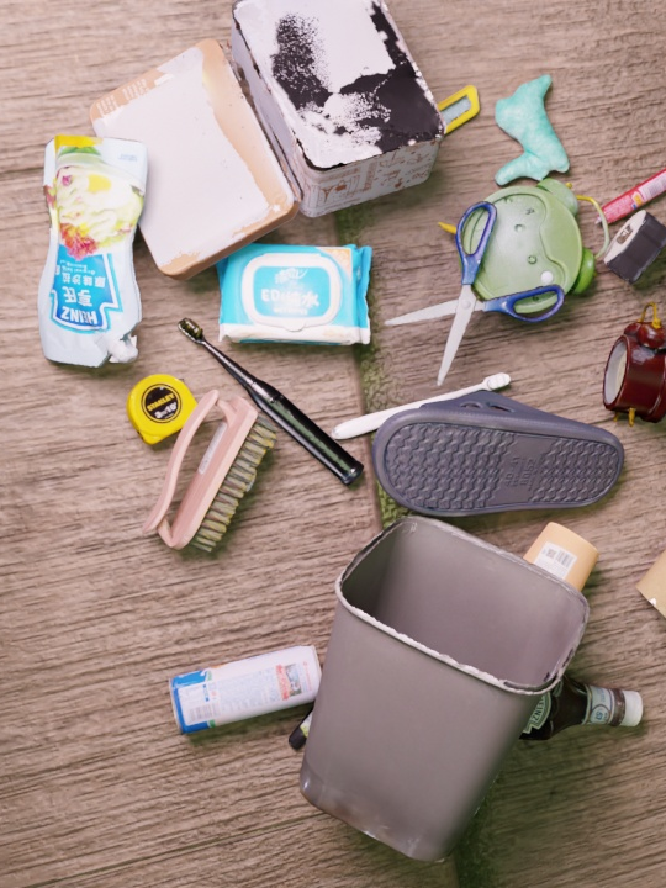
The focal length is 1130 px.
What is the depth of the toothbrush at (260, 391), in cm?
103.4
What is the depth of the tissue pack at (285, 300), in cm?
101.3
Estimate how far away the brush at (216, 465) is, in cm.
100.7
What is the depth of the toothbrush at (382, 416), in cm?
107.8
